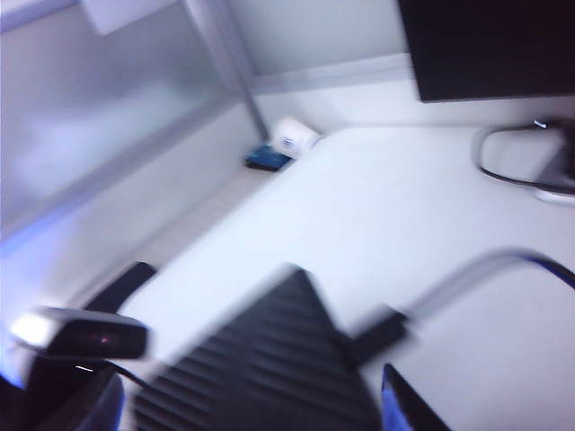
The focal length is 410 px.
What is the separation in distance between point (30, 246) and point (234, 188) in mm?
350

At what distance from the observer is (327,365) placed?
0.168m

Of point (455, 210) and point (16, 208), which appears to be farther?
point (16, 208)

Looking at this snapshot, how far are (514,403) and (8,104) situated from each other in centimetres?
70.0

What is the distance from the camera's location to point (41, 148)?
2.067ft

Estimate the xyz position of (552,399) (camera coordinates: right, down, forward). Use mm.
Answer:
(156, 112, 246)

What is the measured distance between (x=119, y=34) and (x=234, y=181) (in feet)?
1.057

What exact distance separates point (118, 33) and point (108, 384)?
0.713 metres

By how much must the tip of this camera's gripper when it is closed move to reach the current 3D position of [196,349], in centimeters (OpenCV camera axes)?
(-4.3, 3.6, 12.4)

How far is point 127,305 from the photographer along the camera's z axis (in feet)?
1.678

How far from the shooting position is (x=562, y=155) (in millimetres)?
400

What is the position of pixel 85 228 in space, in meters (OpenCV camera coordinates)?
(-0.342, 0.024, 0.678)

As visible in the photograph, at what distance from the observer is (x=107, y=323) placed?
0.791ft

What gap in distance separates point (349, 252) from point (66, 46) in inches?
21.23

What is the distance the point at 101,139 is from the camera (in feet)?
2.240

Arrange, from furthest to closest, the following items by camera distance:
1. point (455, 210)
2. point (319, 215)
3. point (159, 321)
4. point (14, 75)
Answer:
point (14, 75) > point (319, 215) > point (159, 321) > point (455, 210)

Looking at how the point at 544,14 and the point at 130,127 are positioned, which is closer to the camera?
the point at 544,14

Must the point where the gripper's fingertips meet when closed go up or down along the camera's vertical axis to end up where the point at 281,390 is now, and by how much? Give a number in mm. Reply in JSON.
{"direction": "down", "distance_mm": 38}

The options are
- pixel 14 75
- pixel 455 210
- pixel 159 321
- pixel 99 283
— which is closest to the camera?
pixel 455 210

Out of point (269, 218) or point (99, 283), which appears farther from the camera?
point (99, 283)

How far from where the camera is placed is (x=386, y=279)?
0.379 m

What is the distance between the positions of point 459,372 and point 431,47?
1.013ft

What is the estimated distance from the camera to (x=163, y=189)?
753mm

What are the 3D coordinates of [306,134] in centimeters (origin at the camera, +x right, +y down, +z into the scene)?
(2.5, -14.0, 71.7)

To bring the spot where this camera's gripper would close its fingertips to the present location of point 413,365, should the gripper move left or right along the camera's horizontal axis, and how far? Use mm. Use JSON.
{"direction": "right", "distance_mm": 98}

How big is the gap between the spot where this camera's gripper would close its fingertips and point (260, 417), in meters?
0.095

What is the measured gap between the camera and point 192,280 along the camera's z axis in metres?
0.506
